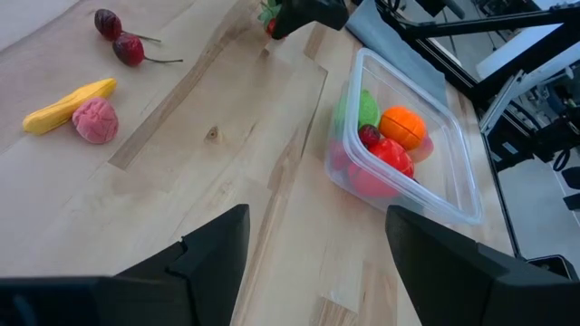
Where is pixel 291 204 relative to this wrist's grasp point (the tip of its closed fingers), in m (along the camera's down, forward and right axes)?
(0.014, 0.148, -0.011)

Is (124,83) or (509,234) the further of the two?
(509,234)

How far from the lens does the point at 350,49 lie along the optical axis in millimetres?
470

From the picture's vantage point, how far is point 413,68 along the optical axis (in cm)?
54.9

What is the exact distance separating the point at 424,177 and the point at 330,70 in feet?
0.633

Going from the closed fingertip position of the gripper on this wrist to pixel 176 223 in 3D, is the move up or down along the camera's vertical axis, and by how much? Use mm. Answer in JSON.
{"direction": "down", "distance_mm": 20}

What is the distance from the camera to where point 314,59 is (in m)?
0.396

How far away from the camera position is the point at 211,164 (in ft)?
0.771

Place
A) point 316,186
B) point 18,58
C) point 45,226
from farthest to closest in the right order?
1. point 316,186
2. point 18,58
3. point 45,226

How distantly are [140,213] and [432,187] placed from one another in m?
0.347

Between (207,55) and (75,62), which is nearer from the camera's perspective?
(75,62)

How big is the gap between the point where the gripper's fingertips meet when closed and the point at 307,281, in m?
0.139

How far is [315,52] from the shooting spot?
0.407m

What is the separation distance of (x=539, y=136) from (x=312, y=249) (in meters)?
0.791

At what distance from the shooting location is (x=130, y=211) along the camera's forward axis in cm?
18.7

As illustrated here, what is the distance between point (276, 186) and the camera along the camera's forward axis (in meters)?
0.259

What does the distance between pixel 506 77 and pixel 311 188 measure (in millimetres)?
603

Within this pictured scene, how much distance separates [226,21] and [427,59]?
0.471 metres

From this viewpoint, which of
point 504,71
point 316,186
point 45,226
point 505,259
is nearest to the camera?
point 505,259

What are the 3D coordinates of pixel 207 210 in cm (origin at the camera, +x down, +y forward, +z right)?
(3.2, 21.5, -6.2)

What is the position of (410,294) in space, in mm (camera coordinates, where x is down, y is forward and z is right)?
(40, 90, 36)

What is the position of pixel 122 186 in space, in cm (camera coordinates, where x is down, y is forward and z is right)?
(1.4, 19.2, -11.2)

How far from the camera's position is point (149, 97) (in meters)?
0.234

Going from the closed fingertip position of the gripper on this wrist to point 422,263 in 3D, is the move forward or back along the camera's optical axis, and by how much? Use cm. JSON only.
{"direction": "back", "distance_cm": 2.8}

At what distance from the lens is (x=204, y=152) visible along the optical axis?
23.7 cm

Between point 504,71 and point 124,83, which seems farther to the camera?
point 504,71

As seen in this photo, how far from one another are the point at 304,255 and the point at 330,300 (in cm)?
4.0
